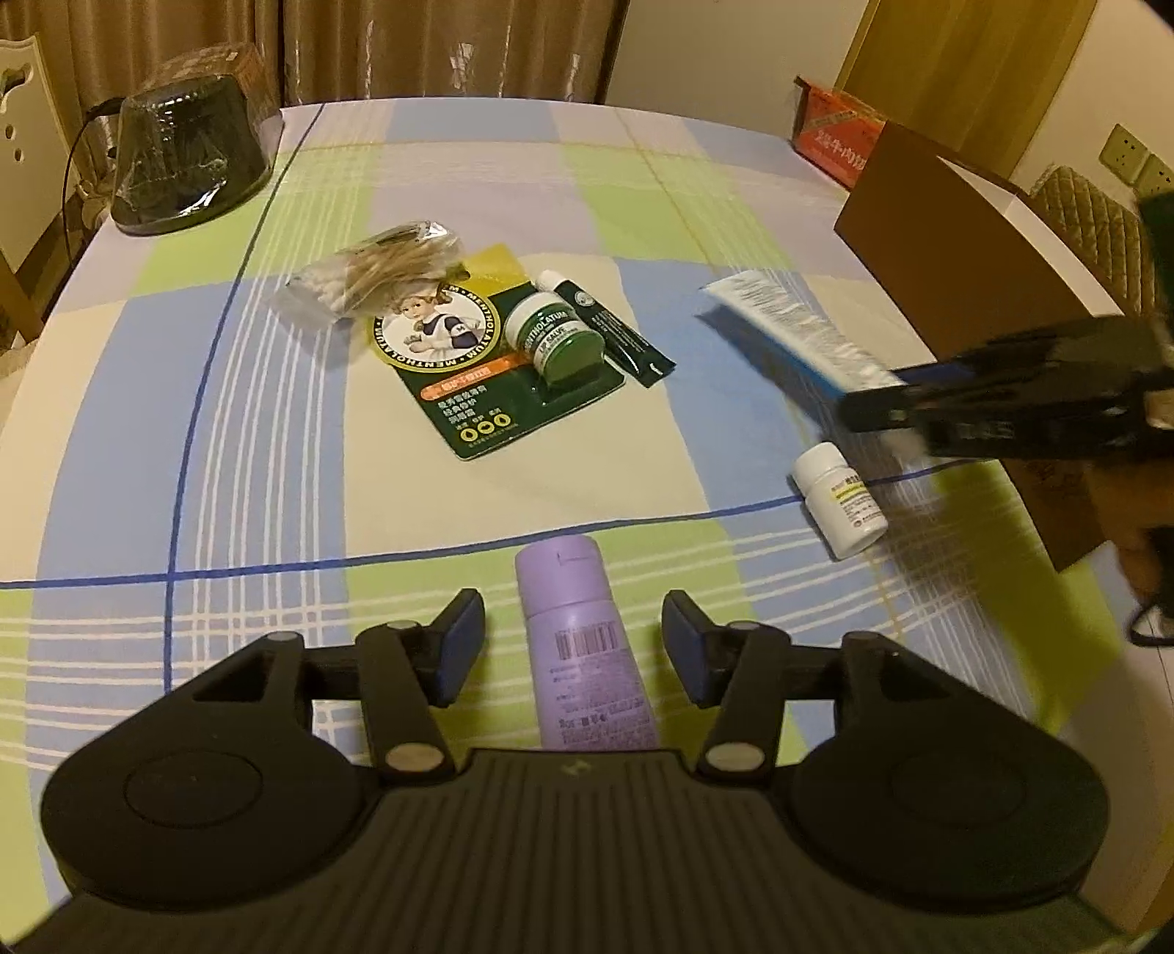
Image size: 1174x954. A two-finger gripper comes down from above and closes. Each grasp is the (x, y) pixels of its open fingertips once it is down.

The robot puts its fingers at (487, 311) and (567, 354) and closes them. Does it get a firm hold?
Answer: No

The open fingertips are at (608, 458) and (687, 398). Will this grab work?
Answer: No

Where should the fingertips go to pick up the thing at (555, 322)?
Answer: [[478, 336], [622, 367]]

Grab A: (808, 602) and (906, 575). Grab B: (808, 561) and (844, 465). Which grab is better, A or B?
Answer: B

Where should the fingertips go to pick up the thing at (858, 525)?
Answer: [[770, 437], [881, 583]]

